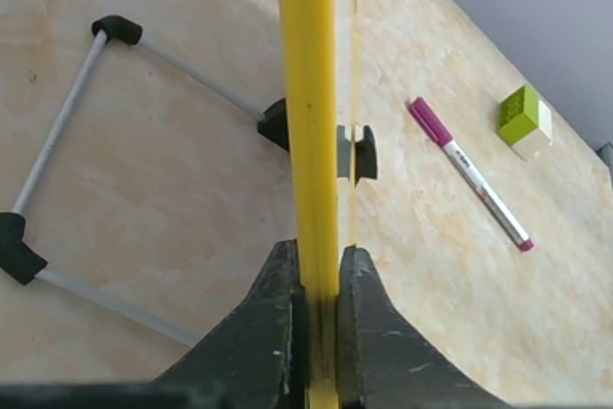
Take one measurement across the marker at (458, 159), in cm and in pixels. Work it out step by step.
True size ≈ 14.1 cm
Edges: (414, 102), (528, 250)
Size in the image = sqrt((528 - 414)^2 + (250 - 102)^2) = 187 px
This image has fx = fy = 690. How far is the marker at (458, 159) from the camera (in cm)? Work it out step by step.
Distance from the camera = focal length * true size / size in the image = 690 * 14.1 / 187 = 52.0 cm
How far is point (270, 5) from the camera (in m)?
0.468
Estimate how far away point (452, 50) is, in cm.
67.6
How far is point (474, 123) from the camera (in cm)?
60.3
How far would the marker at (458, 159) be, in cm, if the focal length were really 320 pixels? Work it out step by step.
Distance from the camera = focal length * true size / size in the image = 320 * 14.1 / 187 = 24.1 cm
